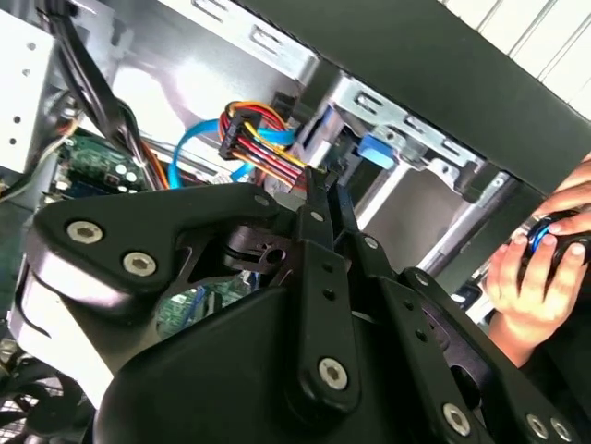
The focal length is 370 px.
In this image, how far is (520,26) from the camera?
298 mm

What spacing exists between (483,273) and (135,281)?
1.523 ft

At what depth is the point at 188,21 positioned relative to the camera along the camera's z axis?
0.273m

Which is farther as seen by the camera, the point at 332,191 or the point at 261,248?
the point at 332,191

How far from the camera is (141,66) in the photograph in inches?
11.28

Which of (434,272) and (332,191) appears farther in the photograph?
(434,272)

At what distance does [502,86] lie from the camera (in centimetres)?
14.7

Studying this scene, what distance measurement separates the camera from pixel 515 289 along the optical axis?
0.399m

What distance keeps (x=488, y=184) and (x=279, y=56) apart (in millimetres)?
115

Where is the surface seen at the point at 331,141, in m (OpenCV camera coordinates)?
(0.018, -0.039, 0.181)

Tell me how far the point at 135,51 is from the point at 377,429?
306 millimetres

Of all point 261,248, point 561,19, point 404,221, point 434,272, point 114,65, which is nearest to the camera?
point 261,248

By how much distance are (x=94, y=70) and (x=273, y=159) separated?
0.096 metres

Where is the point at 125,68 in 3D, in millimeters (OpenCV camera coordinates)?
(-134, -119, 286)

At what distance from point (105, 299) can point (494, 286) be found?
44.9 centimetres

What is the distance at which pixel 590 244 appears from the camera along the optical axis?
0.358 metres

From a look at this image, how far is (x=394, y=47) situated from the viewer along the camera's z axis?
0.135 m

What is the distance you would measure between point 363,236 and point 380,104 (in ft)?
0.185

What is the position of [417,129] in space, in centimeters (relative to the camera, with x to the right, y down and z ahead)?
(5.3, -3.9, 15.7)

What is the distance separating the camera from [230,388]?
0.201 feet

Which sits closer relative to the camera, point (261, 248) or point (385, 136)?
point (261, 248)

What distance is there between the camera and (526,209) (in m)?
0.178

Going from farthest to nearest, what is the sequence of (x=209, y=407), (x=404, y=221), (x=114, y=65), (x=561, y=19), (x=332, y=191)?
(x=561, y=19) > (x=404, y=221) > (x=114, y=65) > (x=332, y=191) > (x=209, y=407)
